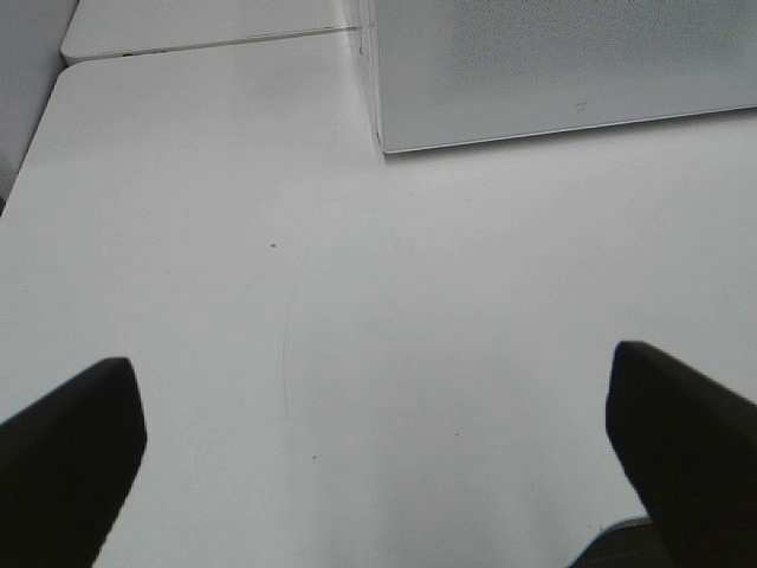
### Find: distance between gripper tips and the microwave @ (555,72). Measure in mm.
roughly 423mm

